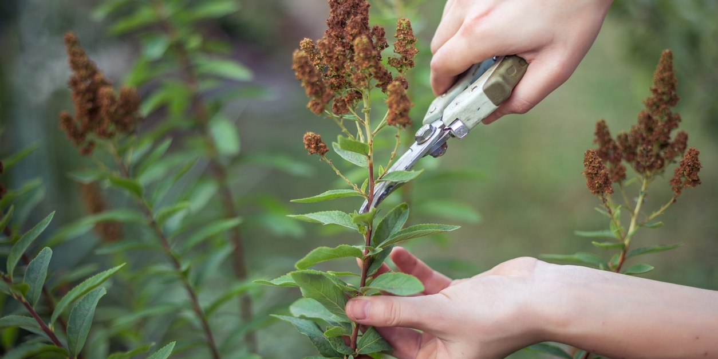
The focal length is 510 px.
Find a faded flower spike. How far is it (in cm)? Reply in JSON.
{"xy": [95, 102], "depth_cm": 48.7}
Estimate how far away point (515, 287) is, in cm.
34.4
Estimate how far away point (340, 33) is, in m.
0.322
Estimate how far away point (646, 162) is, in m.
0.399
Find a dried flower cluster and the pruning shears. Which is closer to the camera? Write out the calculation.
Dried flower cluster: at (650, 137), depth: about 39.6 cm
Pruning shears: at (456, 114), depth: about 36.0 cm
Compare the depths: 36.0 < 39.6
Answer: pruning shears
